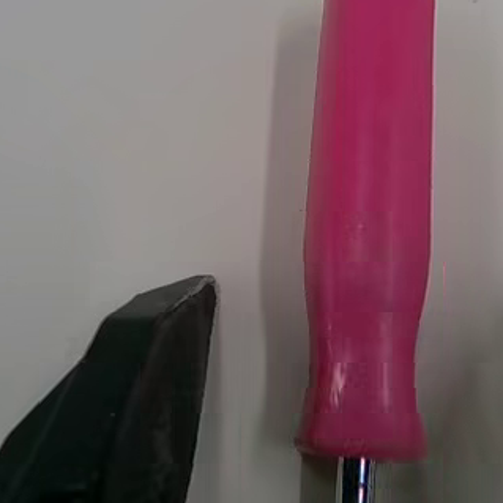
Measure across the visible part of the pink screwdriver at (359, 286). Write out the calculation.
Physical span ≈ 1.9 cm
Edge pixels: (305, 285), (426, 289)
Span in the image = √((426 - 305)² + (289 - 285)²) = 121 px
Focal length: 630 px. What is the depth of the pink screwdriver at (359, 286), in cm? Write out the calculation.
Depth = focal length · physical span / span in the image = 630 · 1.9 / 121 = 9.9 cm
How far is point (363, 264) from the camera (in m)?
0.094
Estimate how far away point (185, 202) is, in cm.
11.1
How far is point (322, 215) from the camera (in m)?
0.098
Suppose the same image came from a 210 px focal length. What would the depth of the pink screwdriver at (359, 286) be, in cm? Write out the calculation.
Depth = focal length · physical span / span in the image = 210 · 1.9 / 121 = 3.3 cm
